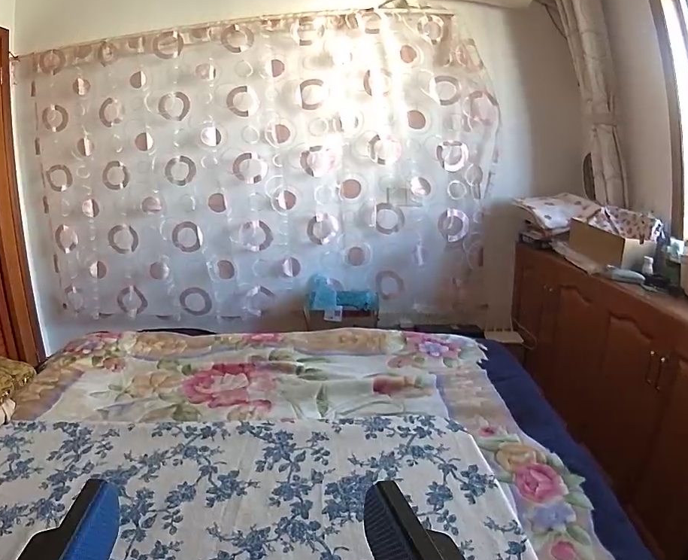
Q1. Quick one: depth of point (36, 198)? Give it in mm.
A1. Approx. 1940 mm.

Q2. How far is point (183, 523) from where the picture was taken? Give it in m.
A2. Approx. 0.323 m.

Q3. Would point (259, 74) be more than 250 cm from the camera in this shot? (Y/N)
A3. N.

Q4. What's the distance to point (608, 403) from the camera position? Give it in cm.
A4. Approx. 139.8 cm.

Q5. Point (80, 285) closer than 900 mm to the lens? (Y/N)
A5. N.

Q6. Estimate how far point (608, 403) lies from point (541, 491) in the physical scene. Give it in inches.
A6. Approx. 33.5 in.

